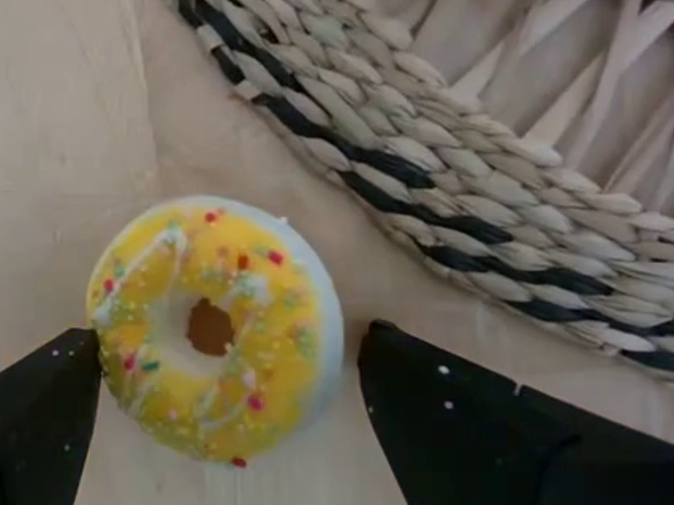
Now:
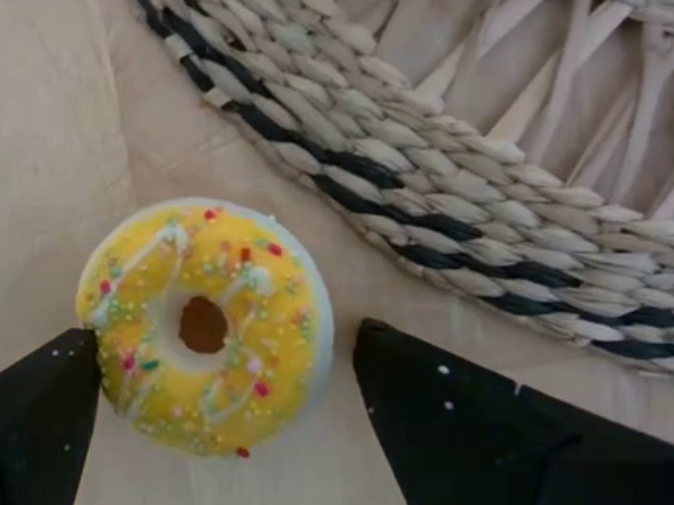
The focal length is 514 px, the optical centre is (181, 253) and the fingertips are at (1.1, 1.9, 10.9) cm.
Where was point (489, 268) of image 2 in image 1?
[518, 272]
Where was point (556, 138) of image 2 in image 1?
[596, 141]
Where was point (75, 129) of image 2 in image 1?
[103, 117]
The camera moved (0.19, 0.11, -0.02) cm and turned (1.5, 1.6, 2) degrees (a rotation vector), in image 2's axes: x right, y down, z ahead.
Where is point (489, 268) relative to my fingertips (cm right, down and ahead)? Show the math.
Match in image 1: (518, 272)
Lens distortion: small
Corrected for the turn = (518, 272) rotated by (-1.5, -1.6, -2) degrees = (499, 274)
Parallax in x = 499 − 489 = 10 px
Pixels from centre = 499 − 181 = 318 px
Depth = (focal length × move right − pixels from centre × move ahead) / parallax = (514 × 0.19 − 318 × (-0.02)) / 10 = (97.66 − (-6.36)) / 10 = 104.02 / 10 = 10.4 cm
Right of the camera = (x − centre x) × depth / focal length = (489 − 181) × 10.4 / 514 = 6.2 cm
Down from the camera = (y − centre y) × depth / focal length = (268 − 253) × 10.4 / 514 = 0.3 cm
From the fingertips = (right, down, depth) − fingertips = (6.2, 0.3, 10.4) − (1.1, 1.9, 10.9) = (5.1, -1.6, -0.5) cm
Between the fingers? no
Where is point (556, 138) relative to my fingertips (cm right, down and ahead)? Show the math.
Match in image 1: (596, 141)
Lens distortion: small, but the parallax is too slight for a reliable depth
Depth by eye ≈ 9.5 cm
Right of the camera = (x − centre x) × depth / focal length = (556 − 181) × 9.5 / 514 = 6.9 cm
Down from the camera = (y − centre y) × depth / focal length = (138 − 253) × 9.5 / 514 = -2.1 cm
From the fingertips = (right, down, depth) − fingertips = (6.9, -2.1, 9.5) − (1.1, 1.9, 10.9) = (5.8, -4.0, -1.4) cm
Between the fingers? no
